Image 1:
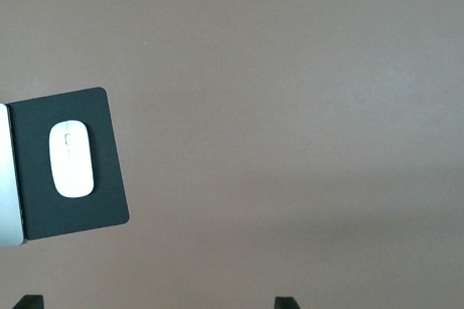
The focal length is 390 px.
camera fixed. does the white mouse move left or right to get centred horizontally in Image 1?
right
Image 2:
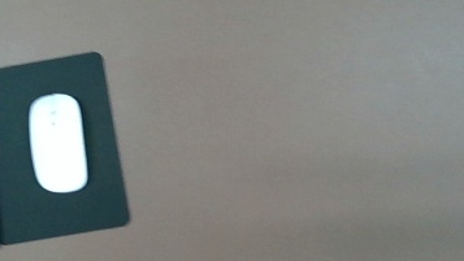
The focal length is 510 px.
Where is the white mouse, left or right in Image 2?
left
